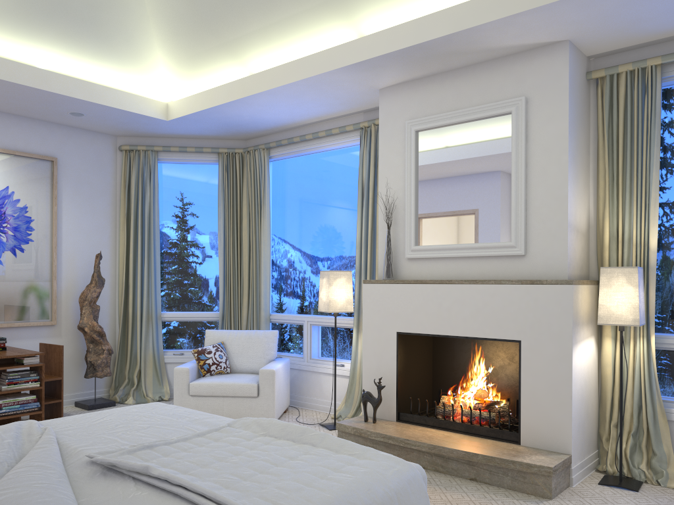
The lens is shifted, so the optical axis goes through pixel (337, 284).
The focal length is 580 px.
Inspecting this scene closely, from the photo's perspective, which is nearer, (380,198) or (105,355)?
(380,198)

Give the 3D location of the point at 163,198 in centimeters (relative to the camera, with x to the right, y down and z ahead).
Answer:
(-169, -83, 568)

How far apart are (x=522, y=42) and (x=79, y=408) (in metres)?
4.52

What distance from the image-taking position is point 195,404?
4.48 meters

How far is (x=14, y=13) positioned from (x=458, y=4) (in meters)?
2.92

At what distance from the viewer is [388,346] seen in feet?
13.1

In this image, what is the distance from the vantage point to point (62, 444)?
205cm

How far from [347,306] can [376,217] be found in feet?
2.50

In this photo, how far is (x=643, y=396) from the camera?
10.9 feet

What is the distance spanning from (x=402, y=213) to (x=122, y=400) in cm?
317

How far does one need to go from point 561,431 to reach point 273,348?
2.45 m

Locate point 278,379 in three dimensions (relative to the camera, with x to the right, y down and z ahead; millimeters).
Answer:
(-455, 750, 4553)

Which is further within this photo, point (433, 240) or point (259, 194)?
point (259, 194)

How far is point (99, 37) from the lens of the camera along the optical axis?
4323 mm

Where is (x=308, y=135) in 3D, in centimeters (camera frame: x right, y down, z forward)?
(-25, -129, 504)

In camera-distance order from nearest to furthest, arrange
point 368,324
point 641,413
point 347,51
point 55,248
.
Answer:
point 641,413, point 347,51, point 368,324, point 55,248

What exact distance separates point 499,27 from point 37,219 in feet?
13.1

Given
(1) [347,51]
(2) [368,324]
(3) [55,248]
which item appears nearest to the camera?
(1) [347,51]

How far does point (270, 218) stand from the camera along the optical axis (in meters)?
5.45

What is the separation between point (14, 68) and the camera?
407 cm

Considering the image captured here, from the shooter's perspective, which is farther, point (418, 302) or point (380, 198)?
point (380, 198)

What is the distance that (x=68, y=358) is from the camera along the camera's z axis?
17.1 ft

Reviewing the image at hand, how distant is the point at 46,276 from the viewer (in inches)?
199
